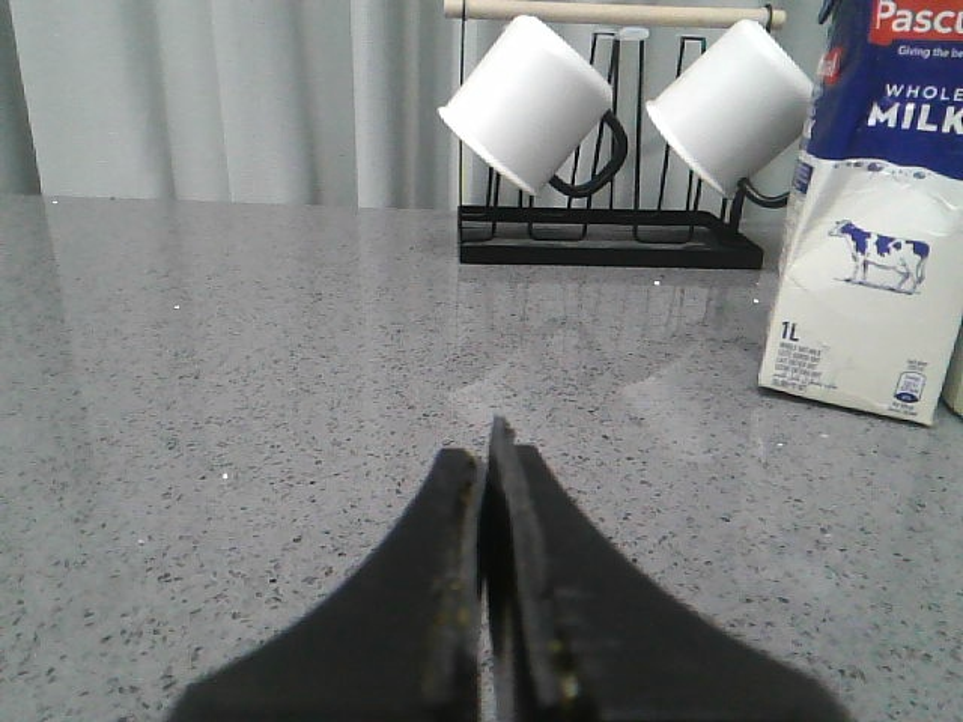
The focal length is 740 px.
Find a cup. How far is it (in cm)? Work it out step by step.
Location: (733, 112)
Endpoints: (694, 62), (778, 154)
Apparent size = √((778 - 694)² + (154 - 62)²) = 125 px
Physical size ≈ 8.4 cm
Depth = focal length · physical size / apparent size = 740 · 8.4 / 125 = 49.7 cm
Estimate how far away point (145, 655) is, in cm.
20.1
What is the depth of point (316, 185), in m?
0.706
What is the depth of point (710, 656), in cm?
5.8
